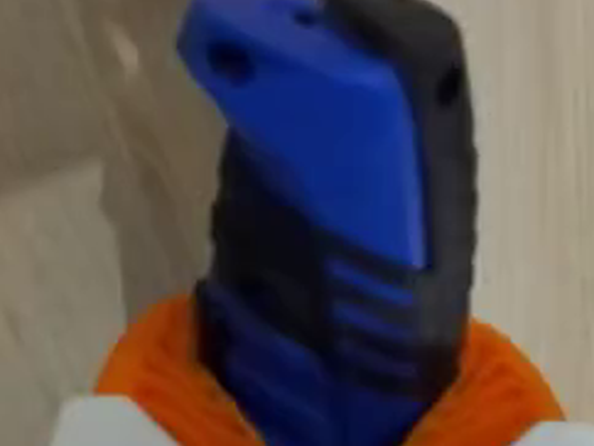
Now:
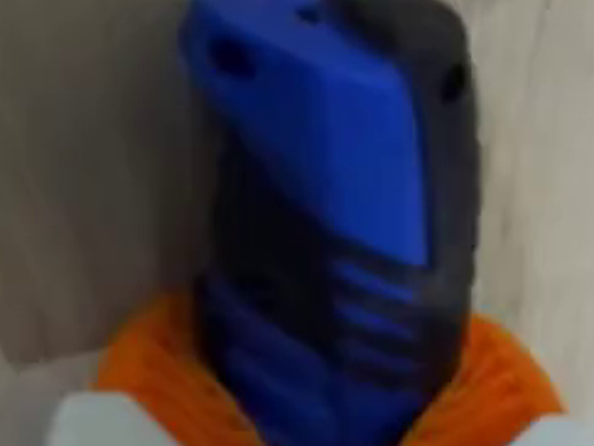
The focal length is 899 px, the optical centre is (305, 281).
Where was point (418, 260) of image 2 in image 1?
on the gripper
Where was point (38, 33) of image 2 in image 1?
out of view
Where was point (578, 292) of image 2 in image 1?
hidden
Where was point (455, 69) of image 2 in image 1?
on the gripper
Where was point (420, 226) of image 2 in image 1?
on the gripper
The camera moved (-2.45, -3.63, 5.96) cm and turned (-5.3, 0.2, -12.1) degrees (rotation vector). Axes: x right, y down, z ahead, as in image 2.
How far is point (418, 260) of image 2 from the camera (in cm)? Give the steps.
Match in image 1: it moves with the camera, so can't triangulate
Estimated depth ≈ 15.2 cm
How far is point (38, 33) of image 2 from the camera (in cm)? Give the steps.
Match in image 1: out of view, so can't triangulate
Estimated depth ≈ 14.5 cm
